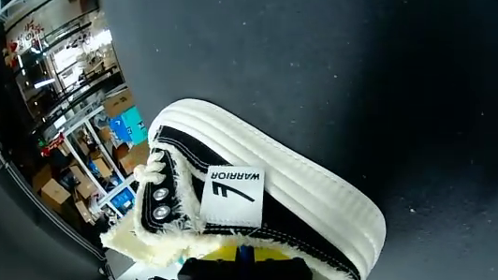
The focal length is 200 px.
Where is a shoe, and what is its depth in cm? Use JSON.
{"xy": [319, 221], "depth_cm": 9.6}
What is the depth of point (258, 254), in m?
0.091
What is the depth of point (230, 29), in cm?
9.9
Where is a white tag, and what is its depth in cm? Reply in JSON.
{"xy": [234, 188], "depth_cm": 11.0}
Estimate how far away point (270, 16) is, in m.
0.077
